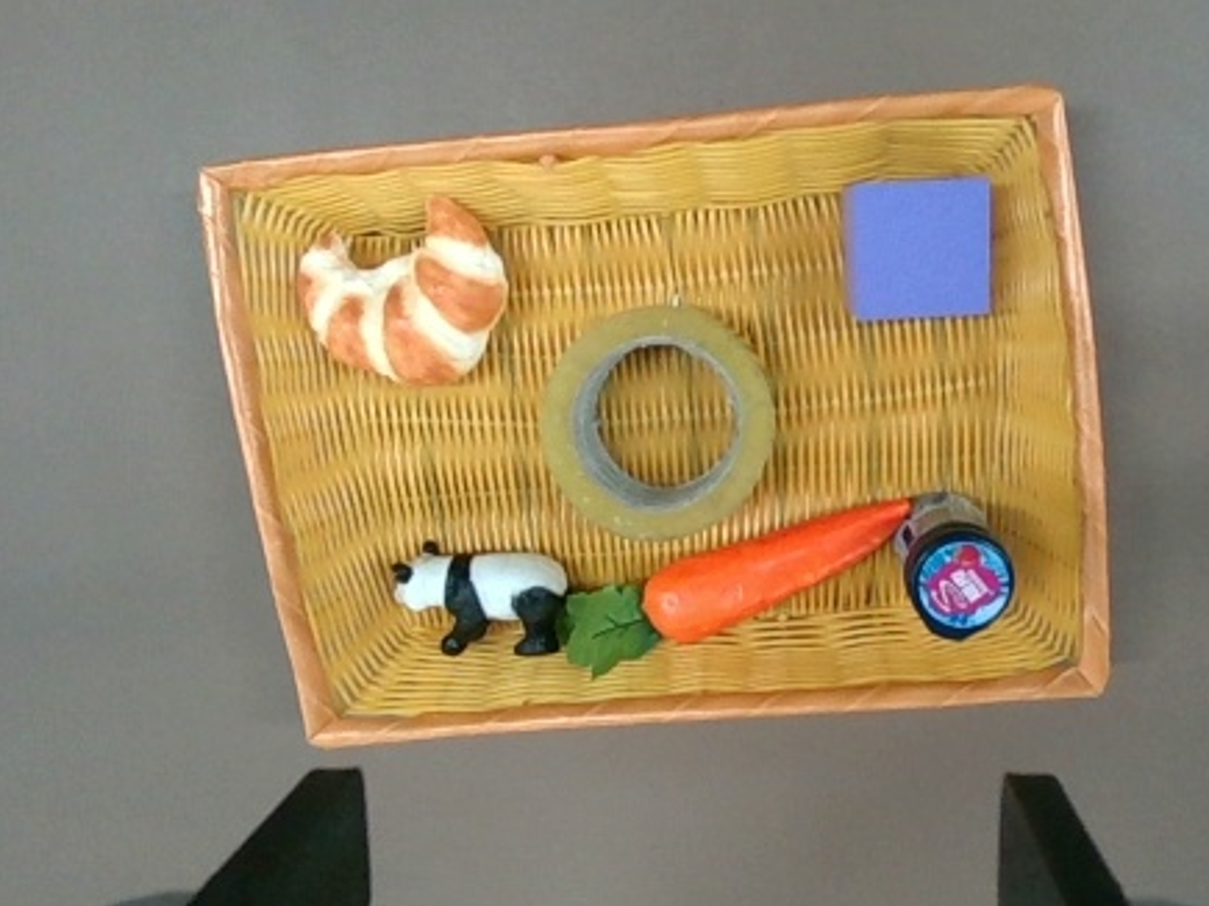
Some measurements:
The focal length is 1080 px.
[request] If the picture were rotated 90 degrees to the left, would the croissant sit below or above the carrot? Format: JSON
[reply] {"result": "below"}
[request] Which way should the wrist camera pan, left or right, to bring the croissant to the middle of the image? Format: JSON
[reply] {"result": "left"}
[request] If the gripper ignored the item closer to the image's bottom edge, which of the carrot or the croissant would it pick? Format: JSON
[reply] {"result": "the croissant"}
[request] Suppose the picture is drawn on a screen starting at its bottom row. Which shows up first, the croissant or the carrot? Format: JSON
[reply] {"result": "the carrot"}
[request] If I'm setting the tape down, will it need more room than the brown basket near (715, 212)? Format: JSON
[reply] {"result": "no"}
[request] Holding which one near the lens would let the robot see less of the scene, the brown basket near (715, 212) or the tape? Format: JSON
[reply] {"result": "the brown basket"}
